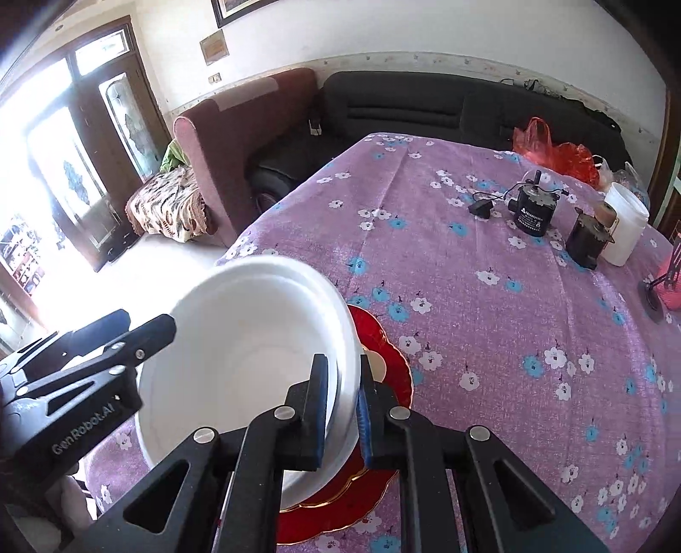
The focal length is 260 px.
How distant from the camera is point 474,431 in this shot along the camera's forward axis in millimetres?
64

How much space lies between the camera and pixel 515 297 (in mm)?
233

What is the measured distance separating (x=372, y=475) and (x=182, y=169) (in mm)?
2467

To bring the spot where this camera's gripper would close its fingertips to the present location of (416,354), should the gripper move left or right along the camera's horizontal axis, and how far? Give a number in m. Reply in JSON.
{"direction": "right", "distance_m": 0.070}

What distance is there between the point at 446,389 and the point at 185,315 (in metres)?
0.213

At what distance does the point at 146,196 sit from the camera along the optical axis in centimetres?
165.6

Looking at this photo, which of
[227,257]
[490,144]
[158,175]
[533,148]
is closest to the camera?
[227,257]

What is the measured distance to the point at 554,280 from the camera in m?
0.233

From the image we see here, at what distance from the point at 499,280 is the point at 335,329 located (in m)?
0.228

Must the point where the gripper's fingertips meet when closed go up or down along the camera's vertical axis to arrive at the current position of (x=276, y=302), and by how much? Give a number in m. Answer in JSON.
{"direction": "up", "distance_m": 0.031}

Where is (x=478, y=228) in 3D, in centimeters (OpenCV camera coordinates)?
(19.0, -8.7, 30.5)

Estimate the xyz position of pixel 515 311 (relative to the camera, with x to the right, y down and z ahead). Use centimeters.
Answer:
(18.5, 1.9, 22.4)

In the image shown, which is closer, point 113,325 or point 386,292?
point 113,325

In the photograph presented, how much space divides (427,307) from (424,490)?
0.712ft

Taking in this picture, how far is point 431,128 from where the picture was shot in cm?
106.1

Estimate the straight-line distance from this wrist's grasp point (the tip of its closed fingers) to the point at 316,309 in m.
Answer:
0.033

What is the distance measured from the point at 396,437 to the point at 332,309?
0.221 ft

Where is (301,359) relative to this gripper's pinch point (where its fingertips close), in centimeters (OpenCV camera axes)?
(-2.4, 0.6, 3.4)

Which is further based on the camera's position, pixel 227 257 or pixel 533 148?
pixel 533 148

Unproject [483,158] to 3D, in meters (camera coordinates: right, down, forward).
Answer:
(0.303, -0.279, 0.424)

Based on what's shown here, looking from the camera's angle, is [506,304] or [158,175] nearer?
[506,304]

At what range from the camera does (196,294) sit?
0.165m

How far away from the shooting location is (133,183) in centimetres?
201.4

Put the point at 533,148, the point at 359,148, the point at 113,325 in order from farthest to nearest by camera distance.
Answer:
the point at 533,148 → the point at 359,148 → the point at 113,325

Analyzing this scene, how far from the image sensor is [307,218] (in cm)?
35.1

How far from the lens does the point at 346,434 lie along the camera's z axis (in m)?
0.091

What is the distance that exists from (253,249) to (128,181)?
2923 mm
